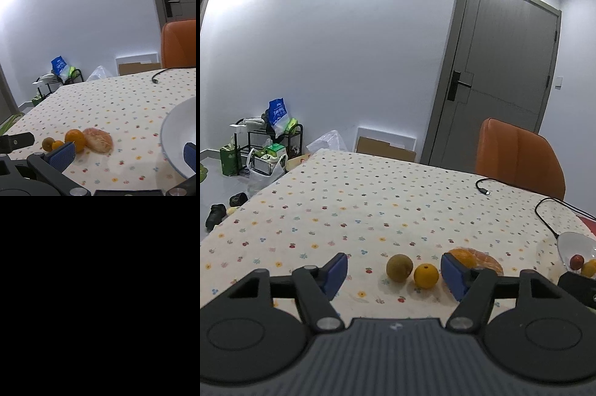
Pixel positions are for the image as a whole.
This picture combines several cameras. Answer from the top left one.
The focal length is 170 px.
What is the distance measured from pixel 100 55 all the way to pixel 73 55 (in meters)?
0.364

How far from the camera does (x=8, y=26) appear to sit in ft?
7.416

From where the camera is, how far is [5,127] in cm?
240.9

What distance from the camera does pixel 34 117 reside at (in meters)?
0.479

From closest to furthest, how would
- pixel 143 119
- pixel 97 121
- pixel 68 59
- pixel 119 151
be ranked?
pixel 119 151 < pixel 143 119 < pixel 97 121 < pixel 68 59

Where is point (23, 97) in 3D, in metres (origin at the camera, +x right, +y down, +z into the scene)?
(-1.340, -0.020, 2.811)

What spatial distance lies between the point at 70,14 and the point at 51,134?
5.902 feet

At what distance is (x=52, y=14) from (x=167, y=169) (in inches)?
85.04

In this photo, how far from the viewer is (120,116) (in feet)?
1.152

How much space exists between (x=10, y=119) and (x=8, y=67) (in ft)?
2.816

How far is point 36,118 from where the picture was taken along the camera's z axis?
0.472m

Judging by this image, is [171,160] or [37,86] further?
[37,86]

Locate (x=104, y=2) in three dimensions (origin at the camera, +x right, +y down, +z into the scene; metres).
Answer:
(0.033, -1.008, 1.600)

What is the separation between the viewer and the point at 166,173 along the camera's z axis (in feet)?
0.618

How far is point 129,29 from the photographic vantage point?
5.376 feet

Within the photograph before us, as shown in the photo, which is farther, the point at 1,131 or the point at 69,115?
the point at 1,131

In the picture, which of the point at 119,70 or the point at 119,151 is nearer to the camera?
the point at 119,151

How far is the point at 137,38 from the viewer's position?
5.409 feet

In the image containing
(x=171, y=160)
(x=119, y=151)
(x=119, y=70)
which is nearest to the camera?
(x=171, y=160)

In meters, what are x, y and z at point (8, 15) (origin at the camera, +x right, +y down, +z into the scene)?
(-1.455, -1.268, 2.173)

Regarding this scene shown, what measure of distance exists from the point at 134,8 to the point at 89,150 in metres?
1.621

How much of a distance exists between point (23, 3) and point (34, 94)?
142.8 centimetres

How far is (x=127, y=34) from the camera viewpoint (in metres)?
1.670
